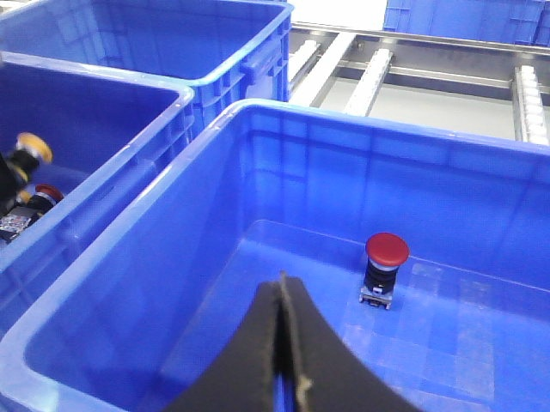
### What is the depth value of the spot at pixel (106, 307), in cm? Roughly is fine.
The spot at pixel (106, 307) sits about 28 cm away.

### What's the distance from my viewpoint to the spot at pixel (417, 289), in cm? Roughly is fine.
It's roughly 42 cm from the lens.

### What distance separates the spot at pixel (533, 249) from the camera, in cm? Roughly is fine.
Around 39 cm.

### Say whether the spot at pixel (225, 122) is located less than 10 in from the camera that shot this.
no

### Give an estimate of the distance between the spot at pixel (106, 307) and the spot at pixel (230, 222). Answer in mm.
approx 183 mm

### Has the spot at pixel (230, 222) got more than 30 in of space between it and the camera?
no

